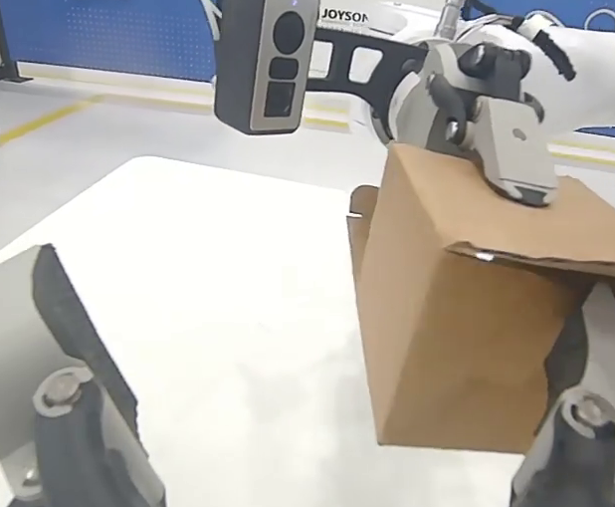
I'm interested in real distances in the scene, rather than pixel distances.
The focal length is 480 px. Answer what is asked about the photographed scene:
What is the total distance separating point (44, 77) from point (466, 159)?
3.853 m

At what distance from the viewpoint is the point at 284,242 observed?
57.9 cm

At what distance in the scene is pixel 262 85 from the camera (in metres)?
0.217

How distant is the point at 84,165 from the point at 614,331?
2.372m

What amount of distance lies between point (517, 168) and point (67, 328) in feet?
0.458

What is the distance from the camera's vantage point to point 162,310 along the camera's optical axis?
452mm

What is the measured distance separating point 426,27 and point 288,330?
277mm

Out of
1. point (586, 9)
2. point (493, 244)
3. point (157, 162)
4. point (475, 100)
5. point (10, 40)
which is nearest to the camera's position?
point (493, 244)

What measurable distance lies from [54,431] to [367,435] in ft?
1.021

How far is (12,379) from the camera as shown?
0.083 m

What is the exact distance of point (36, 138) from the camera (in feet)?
7.927

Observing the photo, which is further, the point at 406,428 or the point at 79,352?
the point at 406,428

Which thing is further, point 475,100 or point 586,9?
point 586,9

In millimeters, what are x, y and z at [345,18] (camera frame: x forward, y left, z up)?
(2755, -222, 1365)

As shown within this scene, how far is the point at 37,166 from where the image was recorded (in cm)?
212.9

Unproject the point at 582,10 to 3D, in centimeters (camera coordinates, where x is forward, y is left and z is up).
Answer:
(249.8, -151.1, 133.7)

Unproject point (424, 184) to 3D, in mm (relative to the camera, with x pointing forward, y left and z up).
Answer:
(151, -37, 22)

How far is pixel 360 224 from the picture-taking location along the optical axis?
0.268 m

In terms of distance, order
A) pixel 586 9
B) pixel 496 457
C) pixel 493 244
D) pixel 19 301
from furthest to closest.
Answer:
1. pixel 586 9
2. pixel 496 457
3. pixel 493 244
4. pixel 19 301

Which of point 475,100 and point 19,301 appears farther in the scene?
point 475,100

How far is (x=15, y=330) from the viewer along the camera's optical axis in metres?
0.086

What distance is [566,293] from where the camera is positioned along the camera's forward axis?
120 mm
